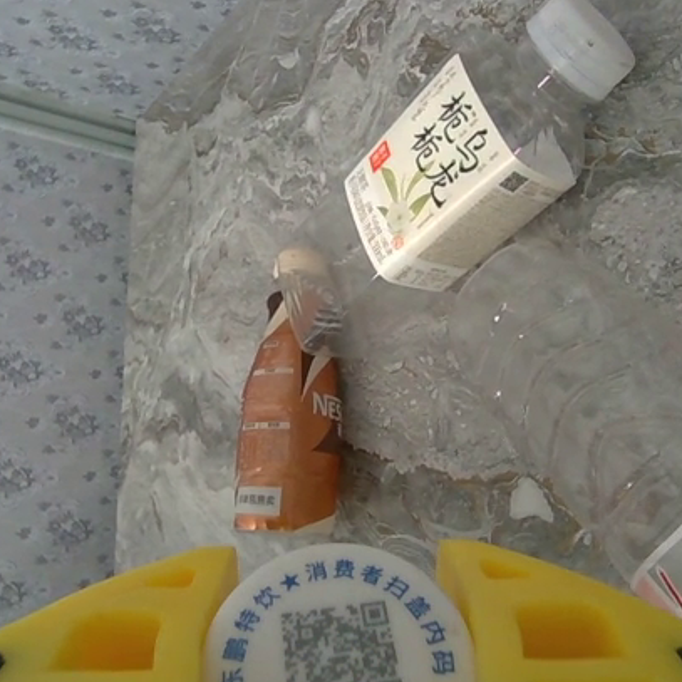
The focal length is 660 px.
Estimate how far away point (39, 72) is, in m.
0.70
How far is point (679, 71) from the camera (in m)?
0.24
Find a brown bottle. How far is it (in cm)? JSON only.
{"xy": [289, 431], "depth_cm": 34.0}
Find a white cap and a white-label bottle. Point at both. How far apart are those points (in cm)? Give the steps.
White cap: pixel (335, 661), depth ≈ 6.8 cm
White-label bottle: pixel (461, 161), depth ≈ 25.5 cm
Gap across the image ≈ 11.2 cm
Depth gap = 25.5 − 6.8 = 18.7 cm
Straight-line distance = √(gap across the image² + depth gap²) = √(11.2² + 18.7²) = 21.8 cm
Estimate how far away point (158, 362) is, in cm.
62.5
